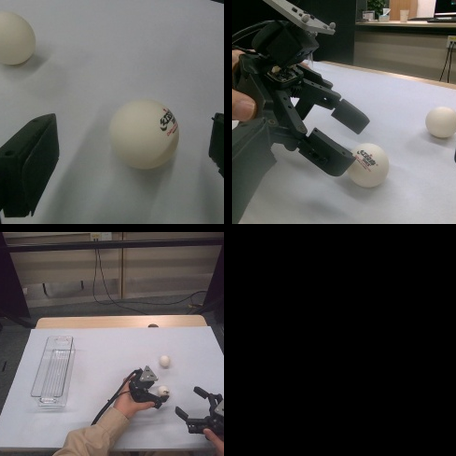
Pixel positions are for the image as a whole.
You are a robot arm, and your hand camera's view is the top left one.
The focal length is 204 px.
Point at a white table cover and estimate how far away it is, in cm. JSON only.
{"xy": [112, 51], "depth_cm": 19.5}
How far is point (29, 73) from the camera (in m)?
0.167
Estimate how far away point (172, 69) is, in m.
0.188
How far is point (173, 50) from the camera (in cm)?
20.6
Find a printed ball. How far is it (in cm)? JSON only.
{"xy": [144, 135], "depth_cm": 10.0}
